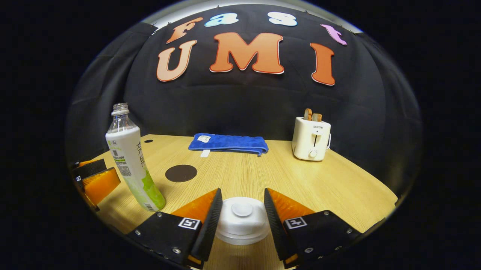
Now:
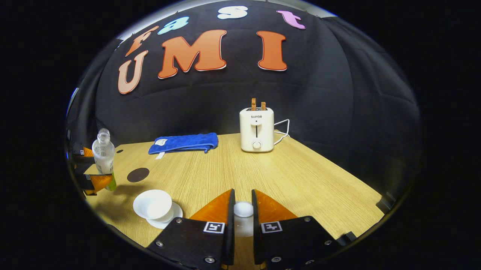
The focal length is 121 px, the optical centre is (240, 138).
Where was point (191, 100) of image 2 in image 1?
[243, 100]
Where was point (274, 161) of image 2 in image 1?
[328, 171]
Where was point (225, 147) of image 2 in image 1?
[276, 153]
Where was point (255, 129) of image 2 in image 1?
[314, 138]
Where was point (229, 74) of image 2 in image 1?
[283, 80]
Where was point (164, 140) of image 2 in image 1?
[208, 137]
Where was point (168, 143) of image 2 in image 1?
[213, 140]
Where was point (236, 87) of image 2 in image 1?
[290, 94]
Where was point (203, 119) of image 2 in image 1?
[252, 121]
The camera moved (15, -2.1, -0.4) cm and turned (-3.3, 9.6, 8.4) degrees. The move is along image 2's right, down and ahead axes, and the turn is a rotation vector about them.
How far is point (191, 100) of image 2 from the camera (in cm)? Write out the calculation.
Match in image 1: (243, 100)
Lens distortion: too large to triangulate
Depth ~ 59.6 cm
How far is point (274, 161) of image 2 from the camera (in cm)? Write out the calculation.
Match in image 1: (328, 171)
Lens distortion: too large to triangulate
Depth ~ 38.9 cm
